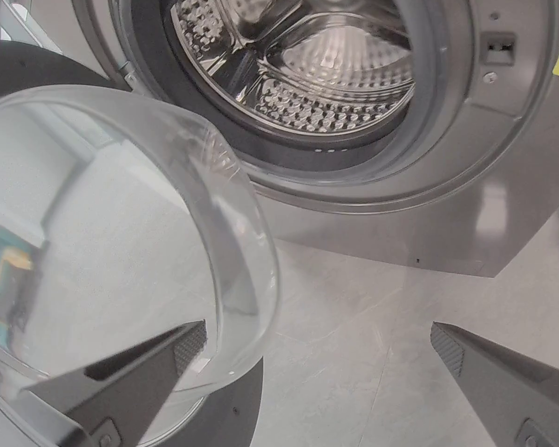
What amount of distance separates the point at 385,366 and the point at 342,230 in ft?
0.963

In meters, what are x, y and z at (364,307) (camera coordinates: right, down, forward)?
(0.182, 0.187, 0.499)

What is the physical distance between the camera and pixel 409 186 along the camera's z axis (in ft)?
0.805

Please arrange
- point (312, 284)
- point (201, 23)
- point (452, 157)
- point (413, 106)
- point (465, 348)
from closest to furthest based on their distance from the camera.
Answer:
point (465, 348)
point (413, 106)
point (452, 157)
point (201, 23)
point (312, 284)

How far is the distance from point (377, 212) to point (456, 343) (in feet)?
0.839

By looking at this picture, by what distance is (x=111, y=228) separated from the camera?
133.4 centimetres

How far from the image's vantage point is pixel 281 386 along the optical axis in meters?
0.504

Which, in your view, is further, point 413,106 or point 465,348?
point 413,106

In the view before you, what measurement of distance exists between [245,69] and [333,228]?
1.224 ft

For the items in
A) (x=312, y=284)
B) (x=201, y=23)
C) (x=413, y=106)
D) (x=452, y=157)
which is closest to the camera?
(x=413, y=106)

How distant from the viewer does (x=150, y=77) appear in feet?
0.809

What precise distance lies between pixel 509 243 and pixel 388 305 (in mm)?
287

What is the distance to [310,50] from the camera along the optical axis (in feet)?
1.390

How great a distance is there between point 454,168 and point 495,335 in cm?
39.5

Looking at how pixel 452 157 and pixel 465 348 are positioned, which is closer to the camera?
pixel 465 348

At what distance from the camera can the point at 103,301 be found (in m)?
1.037

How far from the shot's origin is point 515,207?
0.598ft

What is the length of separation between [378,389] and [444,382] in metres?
0.131

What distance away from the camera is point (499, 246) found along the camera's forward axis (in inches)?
10.19

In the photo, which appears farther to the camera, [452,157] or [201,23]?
[201,23]

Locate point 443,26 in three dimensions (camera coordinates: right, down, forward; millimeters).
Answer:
(94, -116, 95)

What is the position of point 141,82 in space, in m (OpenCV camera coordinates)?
(-0.181, -0.174, 0.262)

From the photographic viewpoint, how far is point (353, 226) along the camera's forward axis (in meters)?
0.389
